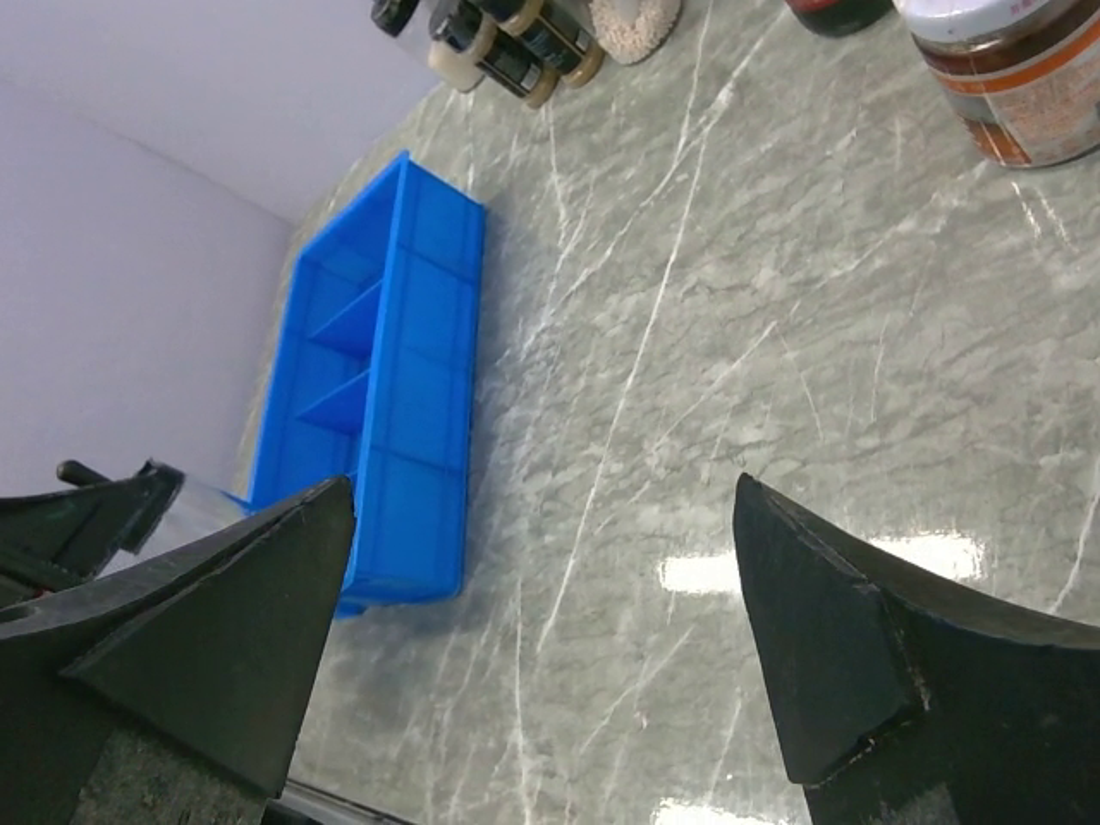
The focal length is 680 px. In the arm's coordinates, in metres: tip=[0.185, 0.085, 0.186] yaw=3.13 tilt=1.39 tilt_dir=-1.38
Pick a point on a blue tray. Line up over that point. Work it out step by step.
Blue tray: pixel (372, 378)
Where the gripper would land: (890, 592)
Gap right in the picture ≈ -0.270 m
Gap up in the picture ≈ 0.157 m
Picture right, in the arm's axes = (cos(yaw), sin(yaw)) = (cos(3.13), sin(3.13)) = (-1.000, 0.012)
Picture up, in the arm's axes = (-sin(yaw), cos(yaw)) = (-0.012, -1.000)
Move = gap right · picture right + gap up · picture up = -0.270 · (-1.000, 0.012) + 0.157 · (-0.012, -1.000) = (0.268, -0.160) m
New position = tip + move = (0.185, 0.085) + (0.268, -0.160) = (0.453, -0.075) m
Distance to move = √(0.268² + (-0.160)²) = 0.312 m
Lined up before the move (within 0.02 m)? 0.312 ≥ 0.02, so no
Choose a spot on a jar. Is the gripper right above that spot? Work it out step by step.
Jar: pixel (1014, 64)
Where the gripper would land: (890, 592)
Gap right in the picture ≈ 0.097 m
Gap up in the picture ≈ 0.154 m
Picture right, in the arm's axes = (cos(yaw), sin(yaw)) = (cos(3.13), sin(3.13)) = (-1.000, 0.012)
Picture up, in the arm's axes = (-sin(yaw), cos(yaw)) = (-0.012, -1.000)
Move = gap right · picture right + gap up · picture up = 0.097 · (-1.000, 0.012) + 0.154 · (-0.012, -1.000) = (-0.099, -0.153) m
New position = tip + move = (0.185, 0.085) + (-0.099, -0.153) = (0.086, -0.068) m
Distance to move = √((-0.099)² + (-0.153)²) = 0.182 m
Lined up (within 0.02 m)? 0.182 ≥ 0.02, so no
